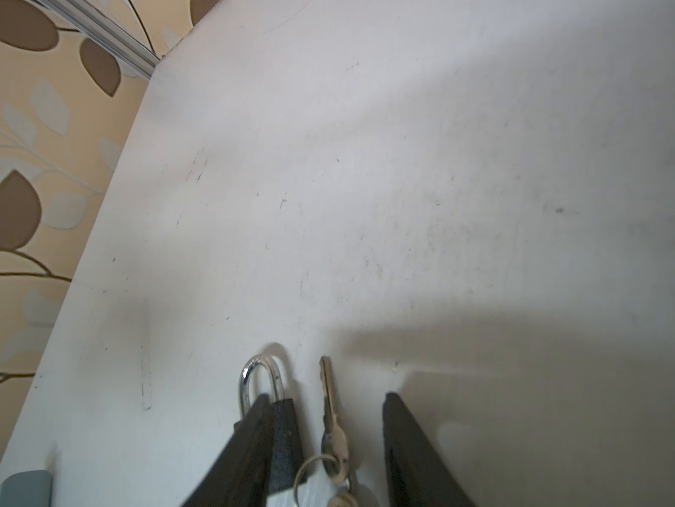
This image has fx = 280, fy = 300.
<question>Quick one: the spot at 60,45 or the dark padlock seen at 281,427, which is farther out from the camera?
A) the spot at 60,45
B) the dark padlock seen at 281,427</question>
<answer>A</answer>
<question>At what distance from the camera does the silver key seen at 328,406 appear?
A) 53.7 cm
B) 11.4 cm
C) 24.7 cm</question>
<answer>B</answer>
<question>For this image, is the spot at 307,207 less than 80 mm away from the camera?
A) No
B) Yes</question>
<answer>A</answer>
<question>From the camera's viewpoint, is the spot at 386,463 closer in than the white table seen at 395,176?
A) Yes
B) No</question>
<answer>A</answer>
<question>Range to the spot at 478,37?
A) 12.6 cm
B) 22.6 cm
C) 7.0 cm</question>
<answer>A</answer>
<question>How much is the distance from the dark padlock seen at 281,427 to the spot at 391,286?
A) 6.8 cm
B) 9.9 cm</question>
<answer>A</answer>
